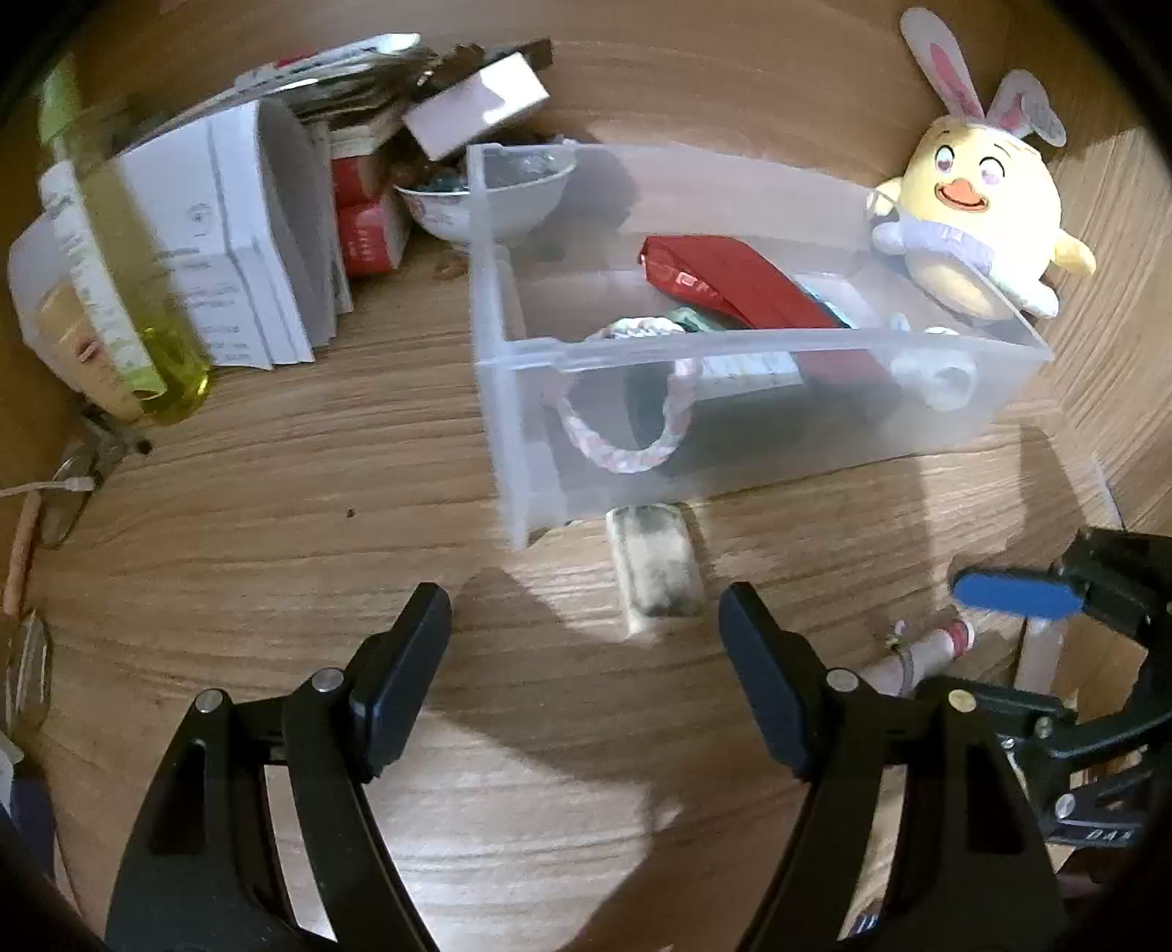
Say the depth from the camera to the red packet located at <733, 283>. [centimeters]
Estimated at 18.1 centimeters.
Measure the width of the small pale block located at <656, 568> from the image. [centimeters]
2.5 centimeters wide.
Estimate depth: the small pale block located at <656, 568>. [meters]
Around 0.132 meters.
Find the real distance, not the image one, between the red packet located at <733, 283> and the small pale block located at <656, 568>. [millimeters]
It's about 132 millimeters.
